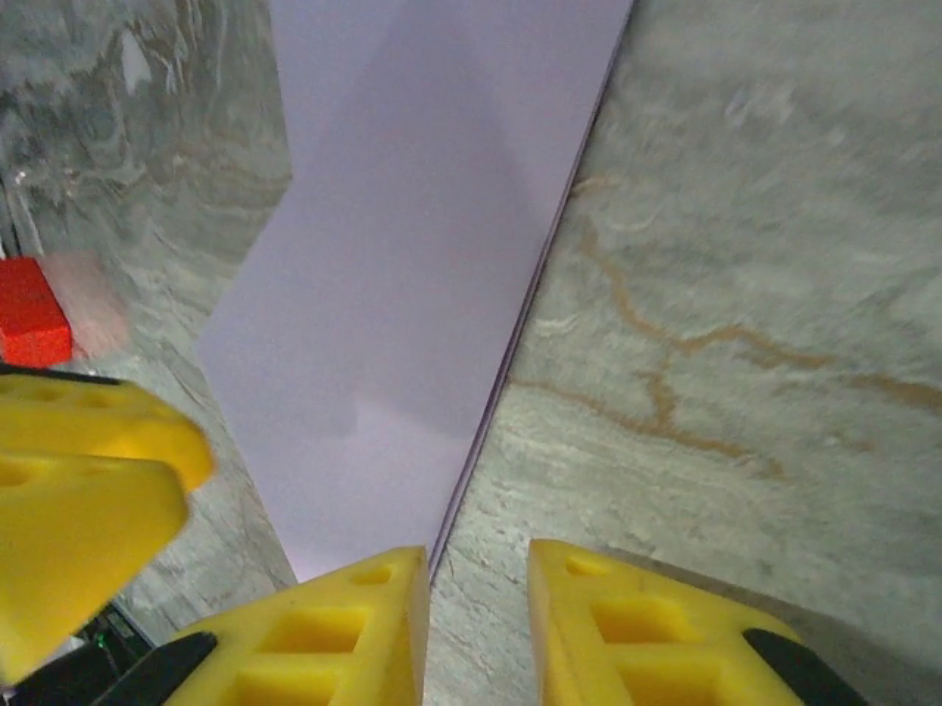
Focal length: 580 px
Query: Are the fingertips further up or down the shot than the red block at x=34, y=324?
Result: down
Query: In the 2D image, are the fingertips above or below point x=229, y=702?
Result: above
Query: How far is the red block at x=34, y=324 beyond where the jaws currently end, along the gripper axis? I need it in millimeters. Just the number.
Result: 217
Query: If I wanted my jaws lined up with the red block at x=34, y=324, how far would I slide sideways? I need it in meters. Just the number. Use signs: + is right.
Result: -0.237
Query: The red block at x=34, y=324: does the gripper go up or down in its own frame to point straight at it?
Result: down
